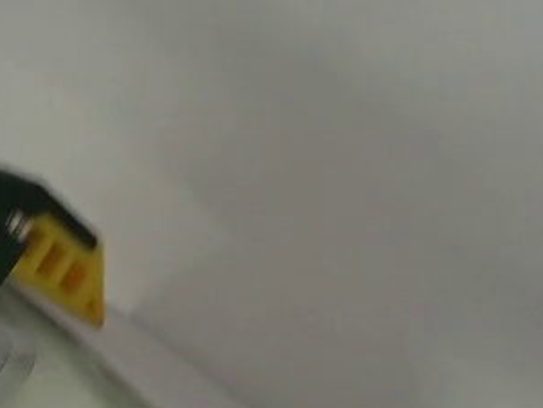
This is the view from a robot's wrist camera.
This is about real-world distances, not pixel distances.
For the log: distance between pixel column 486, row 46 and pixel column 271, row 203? 11.7cm.
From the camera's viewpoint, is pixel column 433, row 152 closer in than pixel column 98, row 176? Yes.
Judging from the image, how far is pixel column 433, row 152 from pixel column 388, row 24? 8.0cm.
